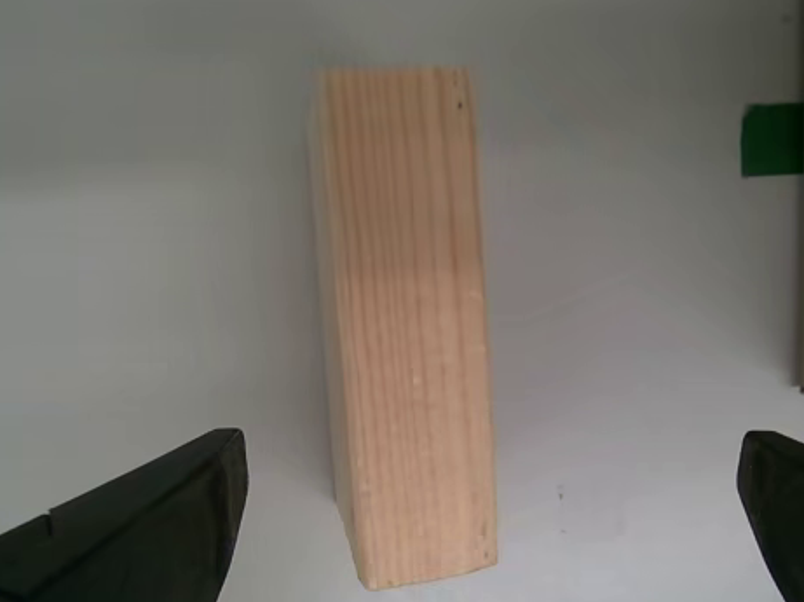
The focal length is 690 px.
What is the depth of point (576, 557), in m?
0.251
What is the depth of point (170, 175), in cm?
21.2
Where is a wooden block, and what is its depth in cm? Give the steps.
Pixel: (396, 173)
Edges: (389, 71), (419, 581)
Size in the image = √((419 − 389)² + (581 − 71)²) = 511 px
Physical size ≈ 12.3 cm
Distance from the camera = focal length × physical size / size in the image = 690 × 12.3 / 511 = 16.6 cm
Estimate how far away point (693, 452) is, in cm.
25.6
